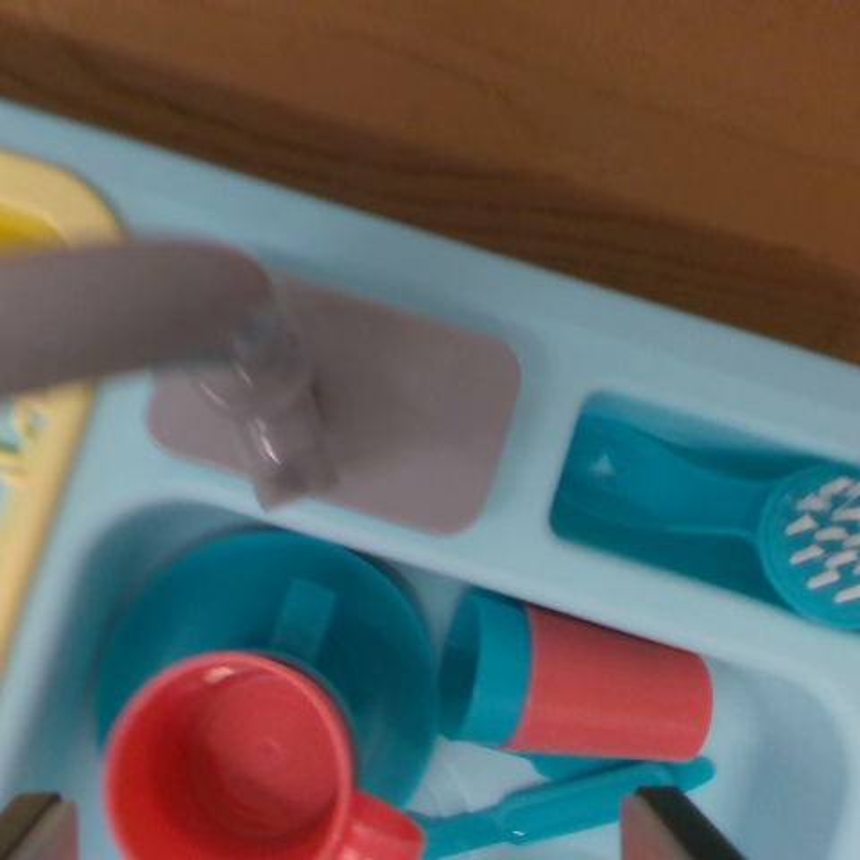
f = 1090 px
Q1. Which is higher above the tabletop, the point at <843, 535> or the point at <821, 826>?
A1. the point at <843, 535>

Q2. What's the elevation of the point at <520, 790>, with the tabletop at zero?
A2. 0.039 meters

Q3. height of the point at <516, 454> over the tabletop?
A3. 0.103 meters

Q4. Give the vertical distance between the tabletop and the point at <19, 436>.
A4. 0.049 meters

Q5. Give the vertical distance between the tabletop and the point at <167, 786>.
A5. 0.089 meters

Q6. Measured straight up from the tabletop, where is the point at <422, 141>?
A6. 0.000 meters

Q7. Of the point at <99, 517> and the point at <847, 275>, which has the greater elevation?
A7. the point at <99, 517>

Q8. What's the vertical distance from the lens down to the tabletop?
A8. 0.374 meters

